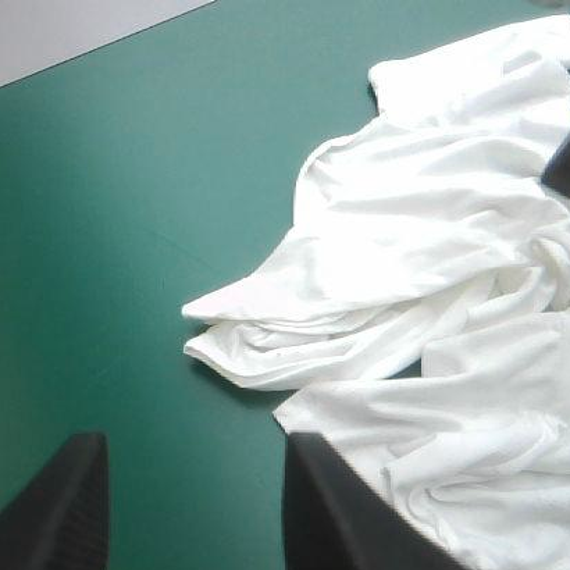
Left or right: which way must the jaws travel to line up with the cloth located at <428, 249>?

right

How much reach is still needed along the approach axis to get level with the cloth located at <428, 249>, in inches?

15.5 in

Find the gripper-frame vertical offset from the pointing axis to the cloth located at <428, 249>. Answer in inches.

3.0 in down

